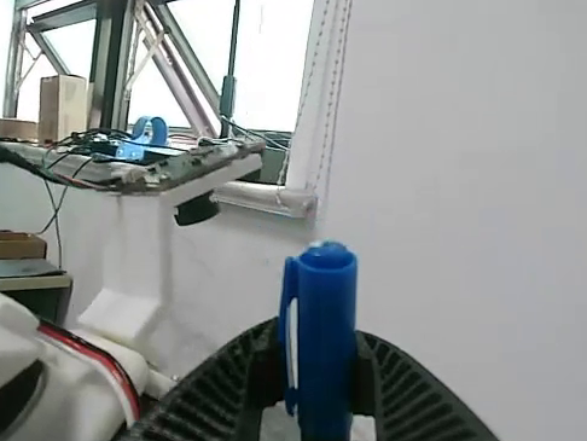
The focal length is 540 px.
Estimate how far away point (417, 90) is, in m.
0.578
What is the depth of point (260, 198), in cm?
71.9
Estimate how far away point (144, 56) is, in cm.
144.4
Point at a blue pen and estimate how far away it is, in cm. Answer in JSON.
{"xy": [320, 278], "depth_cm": 10.9}
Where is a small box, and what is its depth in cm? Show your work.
Pixel: (62, 93)
Endpoints: (40, 108), (87, 110)
Apparent size = sqrt((87 - 40)^2 + (110 - 108)^2) = 47 px
True size ≈ 12.5 cm
Depth = focal length * true size / apparent size = 540 * 12.5 / 47 = 143.6 cm
